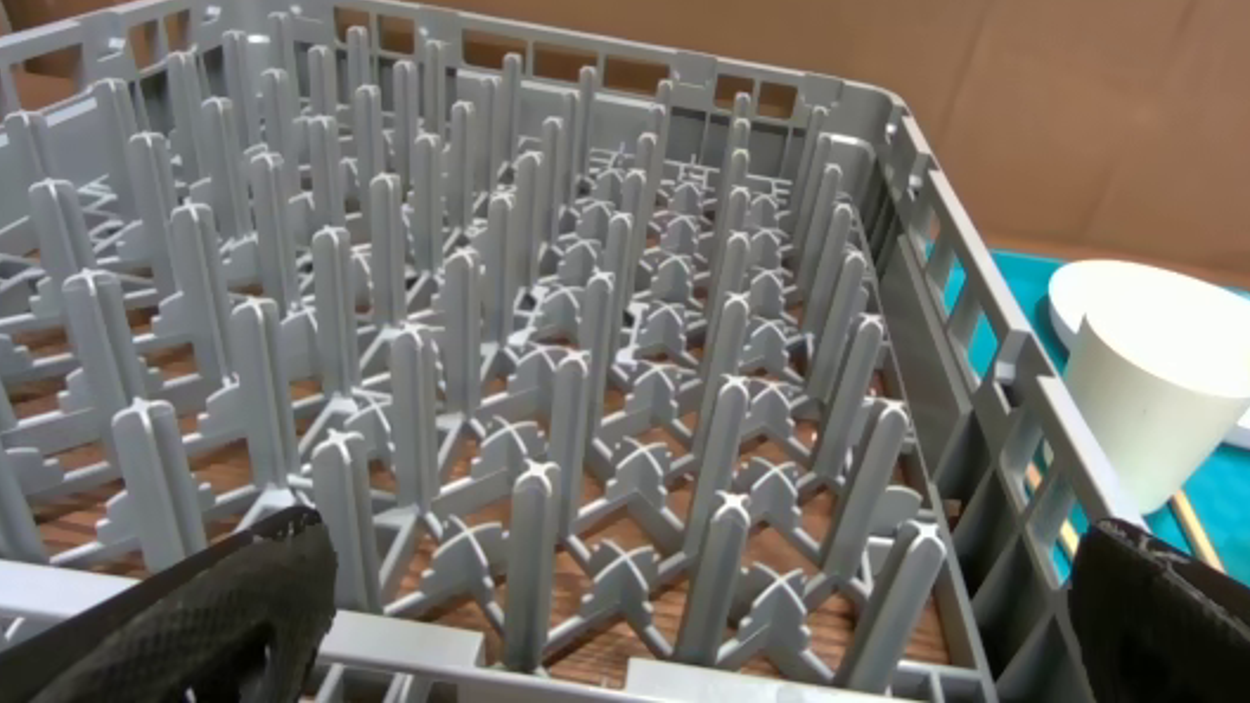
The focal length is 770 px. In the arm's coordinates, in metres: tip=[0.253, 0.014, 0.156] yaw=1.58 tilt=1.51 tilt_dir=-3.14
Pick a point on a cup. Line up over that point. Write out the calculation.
Cup: pixel (1154, 401)
Spot straight below the gripper: below the image
Error right in the image ≈ 0.199 m
Error up in the image ≈ 0.178 m
Image right, in the arm's axes = (cos(yaw), sin(yaw)) = (cos(1.58), sin(1.58)) = (-0.009, 1.000)
Image up, in the arm's axes = (-sin(yaw), cos(yaw)) = (-1.000, -0.009)
Move = error right · image right + error up · image up = 0.199 · (-0.009, 1.000) + 0.178 · (-1.000, -0.009) = (-0.180, 0.197) m
New position = tip + move = (0.253, 0.014) + (-0.180, 0.197) = (0.073, 0.211) m
Length of the move = √((-0.180)² + 0.197²) = 0.267 m
Lined up to begin with (within 0.02 m)? 0.267 ≥ 0.02, so no
